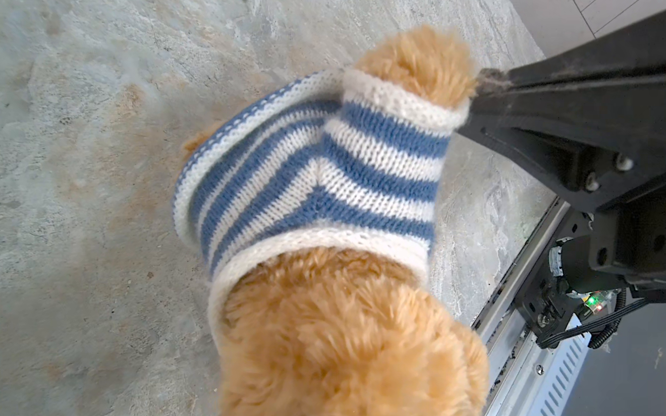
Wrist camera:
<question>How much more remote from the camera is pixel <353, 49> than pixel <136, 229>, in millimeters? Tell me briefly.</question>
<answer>The gap is 136 millimetres.</answer>
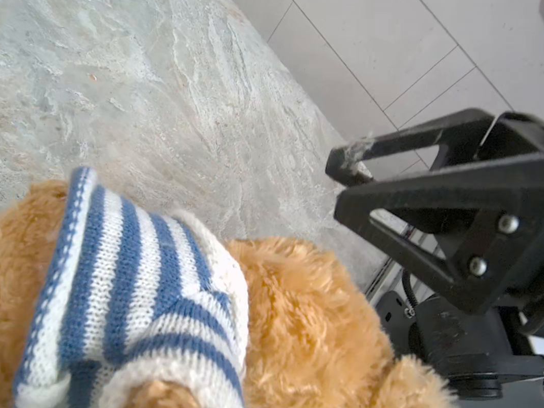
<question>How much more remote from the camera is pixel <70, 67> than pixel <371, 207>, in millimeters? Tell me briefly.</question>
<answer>The gap is 195 millimetres.</answer>
